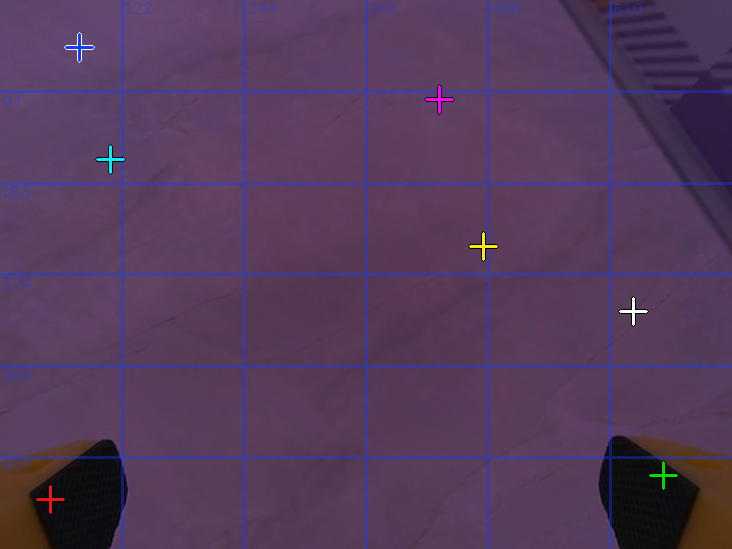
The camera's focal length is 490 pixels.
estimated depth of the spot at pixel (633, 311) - 22.3 cm
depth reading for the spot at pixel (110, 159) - 22.3 cm
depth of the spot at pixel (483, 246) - 22.7 cm
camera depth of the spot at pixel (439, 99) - 25.6 cm
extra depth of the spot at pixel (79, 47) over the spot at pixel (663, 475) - 16.8 cm
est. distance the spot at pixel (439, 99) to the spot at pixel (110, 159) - 16.3 cm
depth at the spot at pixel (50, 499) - 7.2 cm
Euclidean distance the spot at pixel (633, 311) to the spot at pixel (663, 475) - 16.5 cm
